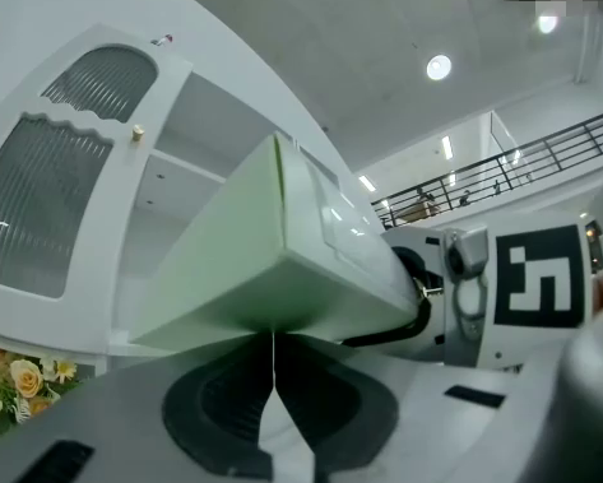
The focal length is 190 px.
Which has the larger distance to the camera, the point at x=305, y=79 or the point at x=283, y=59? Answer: Of the point at x=305, y=79 and the point at x=283, y=59, the one with the larger depth is the point at x=305, y=79.
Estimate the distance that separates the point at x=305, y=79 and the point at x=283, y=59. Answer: The 3D distance between the point at x=305, y=79 and the point at x=283, y=59 comes to 56.3 centimetres.
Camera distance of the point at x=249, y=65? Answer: The depth of the point at x=249, y=65 is 100.5 centimetres.
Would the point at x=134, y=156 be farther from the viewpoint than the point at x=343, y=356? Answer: Yes
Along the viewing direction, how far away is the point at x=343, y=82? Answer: The distance from the camera to the point at x=343, y=82 comes out to 302.7 centimetres.
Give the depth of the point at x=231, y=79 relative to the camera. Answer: In camera coordinates, the point at x=231, y=79 has a depth of 79.7 centimetres.
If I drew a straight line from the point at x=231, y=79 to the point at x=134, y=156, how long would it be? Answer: The point at x=231, y=79 and the point at x=134, y=156 sit about 94.8 centimetres from each other.
